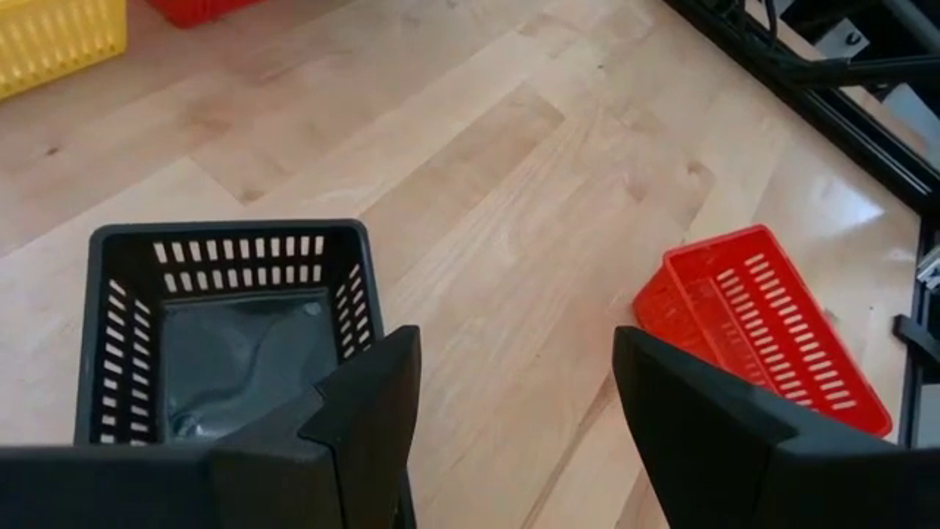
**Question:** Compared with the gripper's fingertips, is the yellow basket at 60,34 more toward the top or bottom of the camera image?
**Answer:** top

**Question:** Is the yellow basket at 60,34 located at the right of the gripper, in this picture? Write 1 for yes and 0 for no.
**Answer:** 0

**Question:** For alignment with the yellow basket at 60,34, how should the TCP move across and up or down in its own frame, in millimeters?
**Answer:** left 226mm; up 86mm

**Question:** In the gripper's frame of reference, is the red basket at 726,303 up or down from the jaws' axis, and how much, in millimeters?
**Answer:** down 95mm

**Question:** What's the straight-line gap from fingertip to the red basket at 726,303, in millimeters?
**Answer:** about 318mm

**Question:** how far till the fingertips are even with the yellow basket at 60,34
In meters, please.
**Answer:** about 0.175m

